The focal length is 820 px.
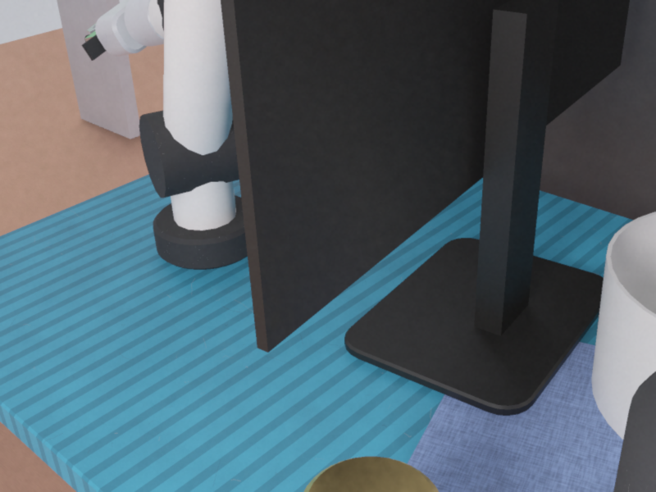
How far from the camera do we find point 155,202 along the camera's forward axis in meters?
0.959

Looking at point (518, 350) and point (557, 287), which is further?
point (557, 287)

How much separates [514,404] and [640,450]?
0.355 m

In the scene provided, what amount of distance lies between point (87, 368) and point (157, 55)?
3.940 meters

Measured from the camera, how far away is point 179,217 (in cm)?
82.7

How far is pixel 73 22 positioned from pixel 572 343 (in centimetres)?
310.3

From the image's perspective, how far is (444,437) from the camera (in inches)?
23.87

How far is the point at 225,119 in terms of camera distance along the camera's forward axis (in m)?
0.754

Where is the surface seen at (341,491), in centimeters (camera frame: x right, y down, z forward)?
(0.7, 12.6, 42.1)

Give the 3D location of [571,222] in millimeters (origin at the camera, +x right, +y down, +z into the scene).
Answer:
(259, -25, 877)

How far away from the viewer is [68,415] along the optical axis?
0.646 meters

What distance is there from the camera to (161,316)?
29.84 inches

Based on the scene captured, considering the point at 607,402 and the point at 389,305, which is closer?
the point at 607,402

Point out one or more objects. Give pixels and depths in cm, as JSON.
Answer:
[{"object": "monitor", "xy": [398, 152], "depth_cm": 51.7}]

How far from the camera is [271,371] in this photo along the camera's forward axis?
2.239 ft

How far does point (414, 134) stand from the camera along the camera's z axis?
52.9 centimetres

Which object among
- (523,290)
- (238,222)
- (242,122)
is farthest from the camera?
(238,222)

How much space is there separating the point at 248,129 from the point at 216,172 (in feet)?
1.328
